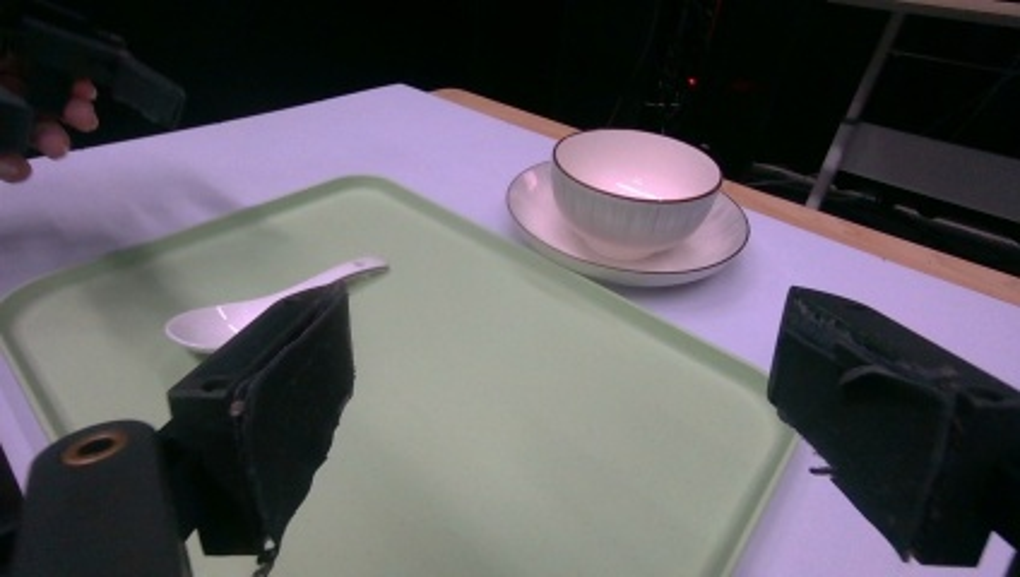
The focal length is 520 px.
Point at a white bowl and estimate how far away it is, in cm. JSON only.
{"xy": [636, 181], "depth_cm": 39.1}
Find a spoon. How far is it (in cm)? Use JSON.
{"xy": [203, 328], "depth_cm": 27.5}
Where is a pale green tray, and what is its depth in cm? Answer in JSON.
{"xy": [564, 443], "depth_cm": 25.0}
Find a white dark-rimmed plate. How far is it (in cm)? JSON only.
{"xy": [710, 248], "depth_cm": 37.2}
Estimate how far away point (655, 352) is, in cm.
30.4
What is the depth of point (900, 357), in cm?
6.8
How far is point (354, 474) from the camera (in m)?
0.229
